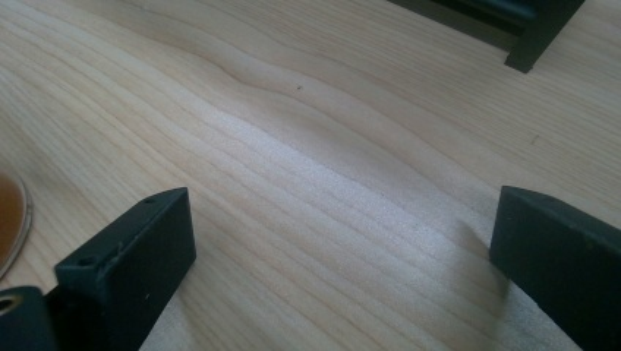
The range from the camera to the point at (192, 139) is 0.16 m.
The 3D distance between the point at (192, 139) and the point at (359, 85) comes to 0.09 m.
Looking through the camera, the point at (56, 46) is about 0.19 m away.
